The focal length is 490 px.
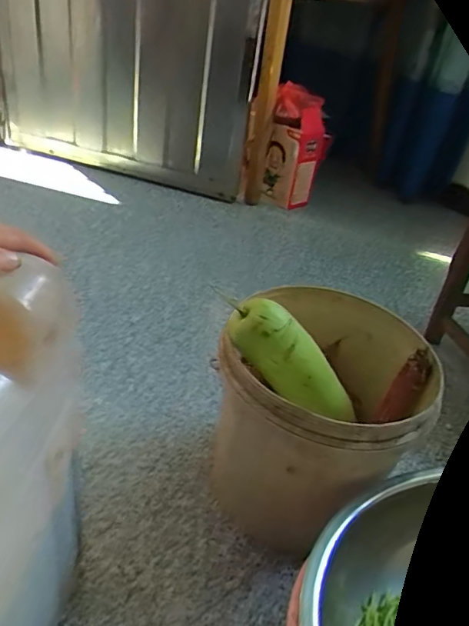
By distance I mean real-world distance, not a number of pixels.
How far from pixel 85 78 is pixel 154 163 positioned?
0.315 m

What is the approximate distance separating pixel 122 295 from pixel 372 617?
2.580 feet

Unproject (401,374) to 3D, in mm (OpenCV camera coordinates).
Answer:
(209, 76, 616)

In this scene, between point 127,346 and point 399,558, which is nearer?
point 399,558

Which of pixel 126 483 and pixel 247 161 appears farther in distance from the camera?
pixel 247 161

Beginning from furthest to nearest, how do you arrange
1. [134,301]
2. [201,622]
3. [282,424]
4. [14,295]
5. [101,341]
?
[134,301], [101,341], [201,622], [282,424], [14,295]

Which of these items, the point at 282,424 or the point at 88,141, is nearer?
the point at 282,424

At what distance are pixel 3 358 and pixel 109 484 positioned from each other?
427 mm

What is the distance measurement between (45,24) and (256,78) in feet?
2.024

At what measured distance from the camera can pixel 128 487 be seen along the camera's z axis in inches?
27.25

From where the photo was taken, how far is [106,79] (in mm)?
1459

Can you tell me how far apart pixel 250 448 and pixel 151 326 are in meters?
0.469

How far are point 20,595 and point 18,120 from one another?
5.340 ft

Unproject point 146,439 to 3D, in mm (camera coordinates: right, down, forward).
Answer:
(-137, 196, 766)

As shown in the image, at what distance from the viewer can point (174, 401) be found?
0.846 meters

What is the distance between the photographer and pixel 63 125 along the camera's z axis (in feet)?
5.252

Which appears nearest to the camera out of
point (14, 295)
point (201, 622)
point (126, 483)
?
point (14, 295)

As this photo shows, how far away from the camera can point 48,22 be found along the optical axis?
1404 millimetres

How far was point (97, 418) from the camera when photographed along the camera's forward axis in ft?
2.576

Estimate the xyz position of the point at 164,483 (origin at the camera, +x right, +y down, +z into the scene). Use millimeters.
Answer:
(-99, 243, 704)

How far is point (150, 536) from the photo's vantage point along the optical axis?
2.081ft

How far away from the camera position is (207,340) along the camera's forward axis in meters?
1.001

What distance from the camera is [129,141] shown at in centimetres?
155.7
